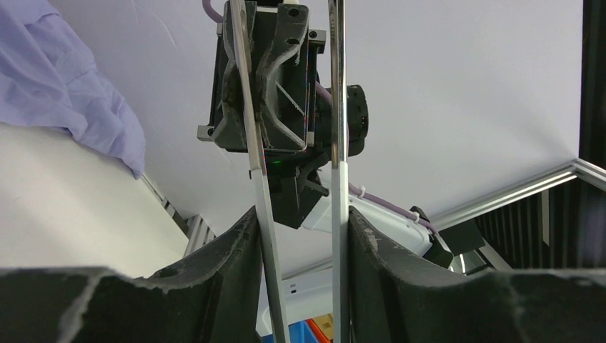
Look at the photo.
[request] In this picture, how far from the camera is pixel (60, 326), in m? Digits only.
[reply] 0.031
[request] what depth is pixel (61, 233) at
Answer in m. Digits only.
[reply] 0.377
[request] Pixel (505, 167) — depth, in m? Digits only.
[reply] 0.768
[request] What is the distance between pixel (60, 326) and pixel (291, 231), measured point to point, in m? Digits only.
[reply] 0.780
